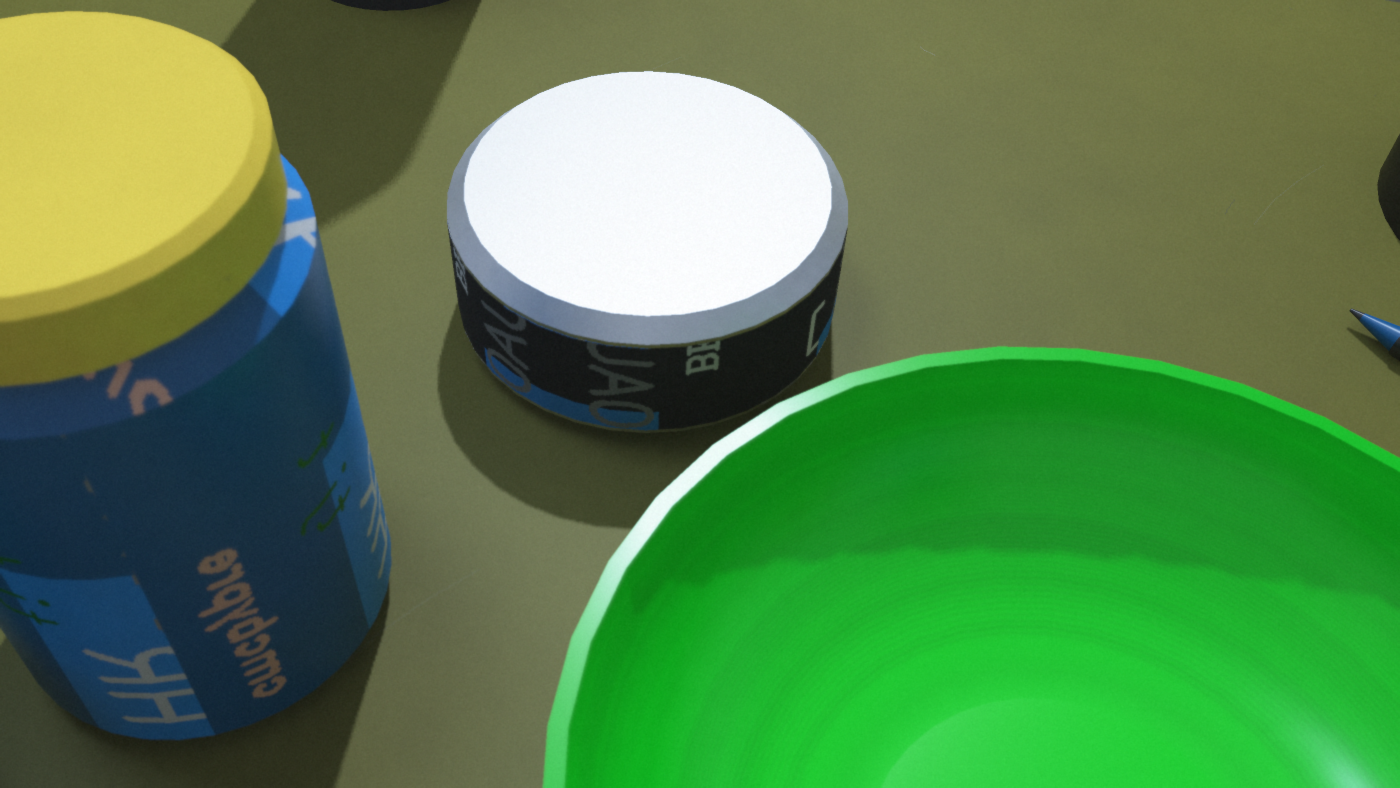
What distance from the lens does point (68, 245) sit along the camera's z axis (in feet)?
0.542

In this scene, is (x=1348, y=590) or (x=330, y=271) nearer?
(x=1348, y=590)

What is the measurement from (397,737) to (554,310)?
0.084 m

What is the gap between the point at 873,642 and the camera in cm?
24.9

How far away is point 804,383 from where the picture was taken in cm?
29.9

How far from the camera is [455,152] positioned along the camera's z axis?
1.132 feet

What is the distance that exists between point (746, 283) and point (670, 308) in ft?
0.054

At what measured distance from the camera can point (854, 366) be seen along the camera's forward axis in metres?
0.303

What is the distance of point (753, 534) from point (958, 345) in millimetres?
90

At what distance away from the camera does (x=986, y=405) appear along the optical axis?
25.3 centimetres

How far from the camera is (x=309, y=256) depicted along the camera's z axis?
0.193 meters

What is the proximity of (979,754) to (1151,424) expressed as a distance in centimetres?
6.8

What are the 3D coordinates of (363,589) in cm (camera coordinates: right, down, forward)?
(-5.9, 3.4, 24.1)

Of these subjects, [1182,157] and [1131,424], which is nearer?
[1131,424]

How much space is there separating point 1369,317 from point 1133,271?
0.053 metres

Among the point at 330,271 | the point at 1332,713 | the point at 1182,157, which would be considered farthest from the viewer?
the point at 1182,157

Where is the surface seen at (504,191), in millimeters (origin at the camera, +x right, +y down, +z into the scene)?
(-41, -42, 284)

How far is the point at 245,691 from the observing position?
8.98 inches

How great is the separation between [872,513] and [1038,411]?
0.119 feet

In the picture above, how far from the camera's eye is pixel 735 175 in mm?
290

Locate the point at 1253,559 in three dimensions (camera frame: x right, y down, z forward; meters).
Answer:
(0.101, 0.030, 0.251)

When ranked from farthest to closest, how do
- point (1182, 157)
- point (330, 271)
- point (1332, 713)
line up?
point (1182, 157), point (330, 271), point (1332, 713)
